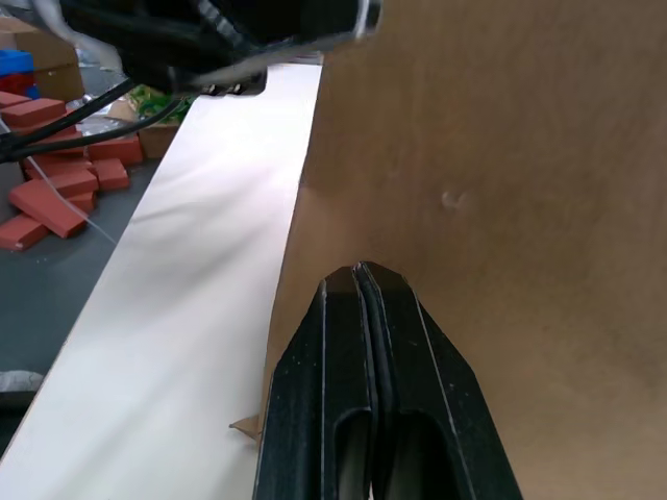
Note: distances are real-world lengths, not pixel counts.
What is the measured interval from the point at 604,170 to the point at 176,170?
0.334 meters

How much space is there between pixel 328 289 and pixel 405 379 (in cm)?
2.3

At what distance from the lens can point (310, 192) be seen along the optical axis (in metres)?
0.104

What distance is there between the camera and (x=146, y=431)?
0.158 metres

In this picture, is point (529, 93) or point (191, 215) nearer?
point (529, 93)

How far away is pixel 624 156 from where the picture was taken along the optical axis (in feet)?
0.234

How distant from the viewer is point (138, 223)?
283 mm

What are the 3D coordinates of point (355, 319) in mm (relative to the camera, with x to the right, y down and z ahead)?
(5, 12, 70)

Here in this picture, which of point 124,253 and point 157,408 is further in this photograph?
point 124,253

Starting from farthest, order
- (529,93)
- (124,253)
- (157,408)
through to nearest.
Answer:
(124,253)
(157,408)
(529,93)

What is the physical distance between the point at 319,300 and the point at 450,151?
4.1cm

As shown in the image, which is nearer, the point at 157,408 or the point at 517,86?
the point at 517,86

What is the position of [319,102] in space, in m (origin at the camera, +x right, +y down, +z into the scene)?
(-0.002, -0.033, 0.095)

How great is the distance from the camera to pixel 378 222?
9.8 cm

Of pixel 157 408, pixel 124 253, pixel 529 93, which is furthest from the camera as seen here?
pixel 124 253

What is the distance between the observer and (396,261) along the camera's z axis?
0.316 ft

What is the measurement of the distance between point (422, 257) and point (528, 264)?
0.022 meters

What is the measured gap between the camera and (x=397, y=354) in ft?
0.209

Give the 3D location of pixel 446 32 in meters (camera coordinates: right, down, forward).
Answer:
(0.022, -0.040, 0.077)

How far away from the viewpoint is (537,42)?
0.072 metres

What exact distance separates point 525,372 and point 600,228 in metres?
0.034

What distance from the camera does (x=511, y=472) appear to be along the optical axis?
0.173 ft

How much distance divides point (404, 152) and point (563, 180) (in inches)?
1.24
